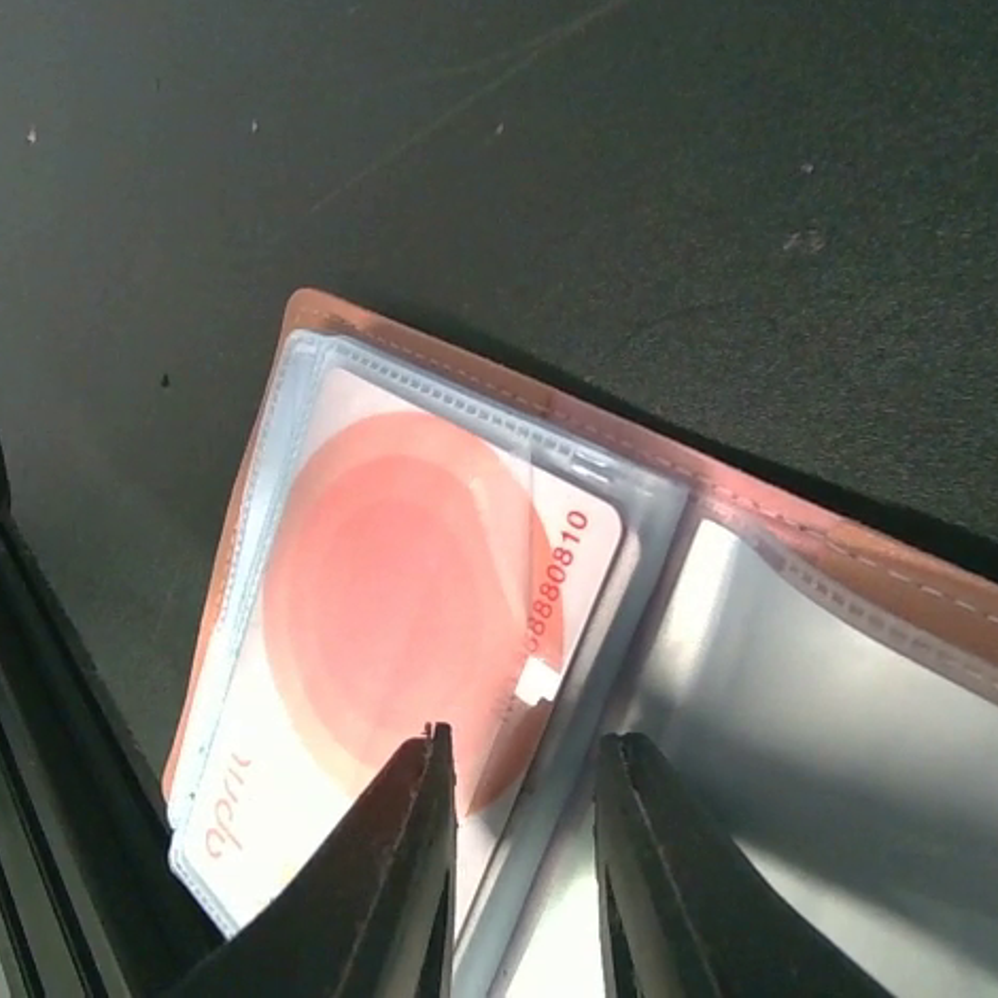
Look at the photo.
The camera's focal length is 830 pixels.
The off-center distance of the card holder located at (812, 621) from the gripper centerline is 1.1 inches to the right.
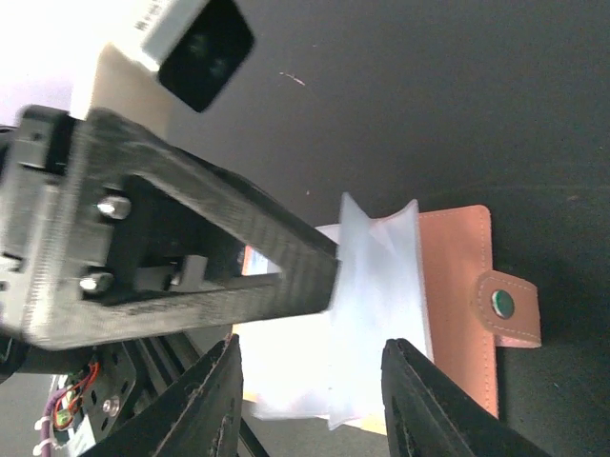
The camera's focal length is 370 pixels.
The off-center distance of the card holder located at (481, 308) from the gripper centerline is 2.2 inches to the right.
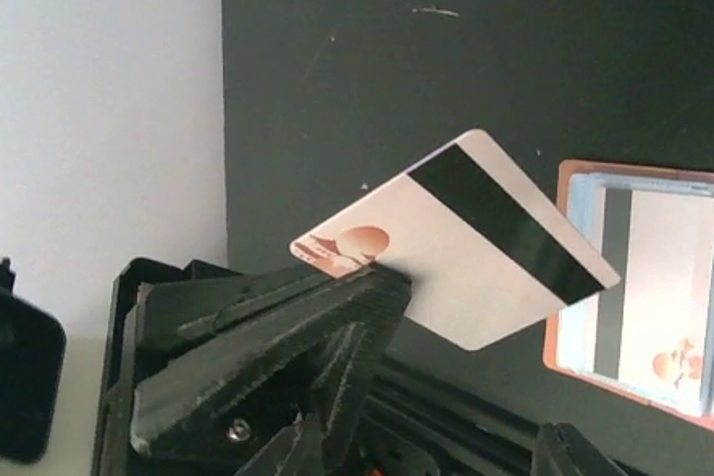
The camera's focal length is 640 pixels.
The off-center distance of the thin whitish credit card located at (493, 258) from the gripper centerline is 0.7 inches to the right.
